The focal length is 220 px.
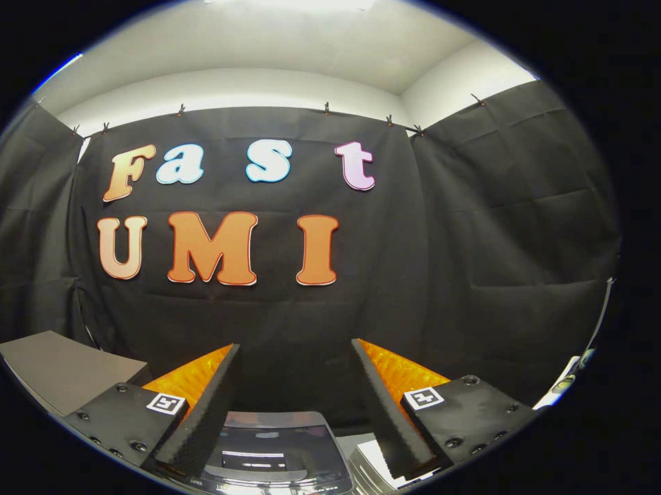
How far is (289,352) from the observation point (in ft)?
2.859

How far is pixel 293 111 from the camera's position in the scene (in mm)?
1015

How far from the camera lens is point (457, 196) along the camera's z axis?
1010 mm

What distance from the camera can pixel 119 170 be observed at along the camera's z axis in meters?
0.634

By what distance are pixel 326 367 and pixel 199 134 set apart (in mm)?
1469

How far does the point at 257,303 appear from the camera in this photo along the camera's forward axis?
85.5 centimetres

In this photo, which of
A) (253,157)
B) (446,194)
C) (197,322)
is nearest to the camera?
(197,322)

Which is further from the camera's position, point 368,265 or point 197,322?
point 368,265

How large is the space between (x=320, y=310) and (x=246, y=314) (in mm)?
319

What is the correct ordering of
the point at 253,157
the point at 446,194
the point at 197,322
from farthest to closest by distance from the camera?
the point at 446,194, the point at 253,157, the point at 197,322

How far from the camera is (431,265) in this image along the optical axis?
105.4cm

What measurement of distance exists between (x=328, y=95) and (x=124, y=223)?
1554mm

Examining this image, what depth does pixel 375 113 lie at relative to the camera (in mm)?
1326

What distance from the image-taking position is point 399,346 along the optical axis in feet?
3.193

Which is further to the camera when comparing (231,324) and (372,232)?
(372,232)

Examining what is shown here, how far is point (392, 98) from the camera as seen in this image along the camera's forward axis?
4.836 feet

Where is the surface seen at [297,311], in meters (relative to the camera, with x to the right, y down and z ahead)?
(-0.133, 0.310, 0.900)

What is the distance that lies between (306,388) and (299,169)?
1.221m

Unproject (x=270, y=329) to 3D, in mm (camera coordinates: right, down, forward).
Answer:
(-243, 403, 859)

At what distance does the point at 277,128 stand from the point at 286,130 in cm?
4.4

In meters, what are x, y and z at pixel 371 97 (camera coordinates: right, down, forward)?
(0.401, -1.388, 1.365)

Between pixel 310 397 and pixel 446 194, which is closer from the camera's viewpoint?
pixel 310 397

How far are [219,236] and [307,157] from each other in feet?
1.957
